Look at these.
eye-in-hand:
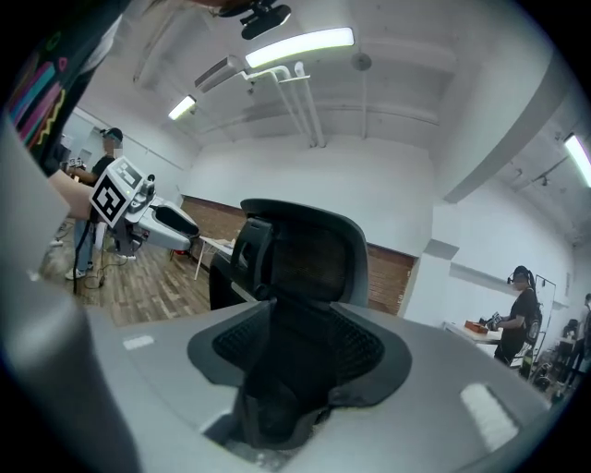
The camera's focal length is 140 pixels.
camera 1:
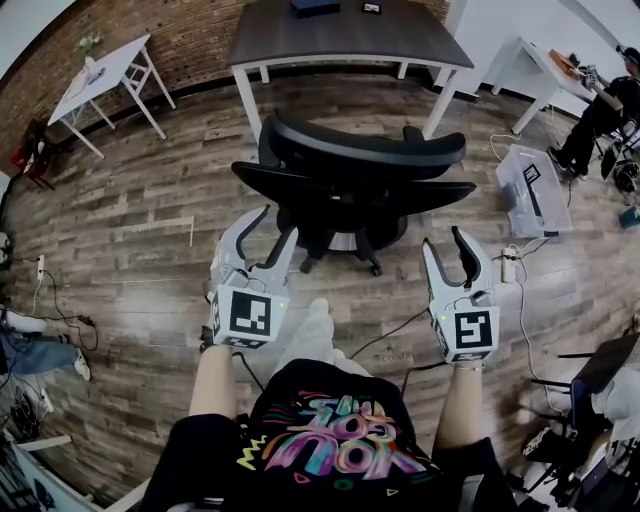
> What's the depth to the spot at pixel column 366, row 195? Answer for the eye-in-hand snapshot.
1.59 metres.
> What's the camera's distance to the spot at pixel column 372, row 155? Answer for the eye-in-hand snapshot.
1.63 metres.
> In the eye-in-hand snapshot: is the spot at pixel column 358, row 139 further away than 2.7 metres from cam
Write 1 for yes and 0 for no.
0
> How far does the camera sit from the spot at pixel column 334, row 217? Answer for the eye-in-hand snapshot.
0.18 metres.
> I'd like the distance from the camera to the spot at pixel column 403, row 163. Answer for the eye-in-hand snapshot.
1.47 metres.
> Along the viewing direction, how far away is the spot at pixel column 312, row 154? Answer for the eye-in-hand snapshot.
1.96 metres.
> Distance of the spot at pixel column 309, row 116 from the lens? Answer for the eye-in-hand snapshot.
1.56 metres.
